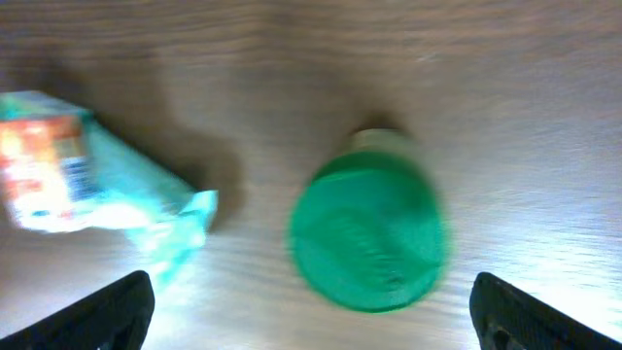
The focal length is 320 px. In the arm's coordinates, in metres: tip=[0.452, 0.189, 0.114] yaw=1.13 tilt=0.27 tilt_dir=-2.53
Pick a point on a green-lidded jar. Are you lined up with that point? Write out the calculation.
Green-lidded jar: at (367, 231)
Where the gripper would land: (322, 251)
Gap right in the image: about 0.016 m
Gap up in the image: about 0.010 m
Image right, in the arm's axes = (cos(yaw), sin(yaw)) = (cos(1.13), sin(1.13)) = (0.427, 0.904)
Image up, in the arm's axes = (-sin(yaw), cos(yaw)) = (-0.904, 0.427)
Move = gap right * image right + gap up * image up = 0.016 * (0.427, 0.904) + 0.010 * (-0.904, 0.427) = (-0.002, 0.019) m
New position = tip + move = (0.452, 0.189) + (-0.002, 0.019) = (0.450, 0.208) m
Distance to move = sqrt((-0.002)^2 + 0.019^2) = 0.019 m
Lined up (within 0.02 m)? 0.019 < 0.02, so yes
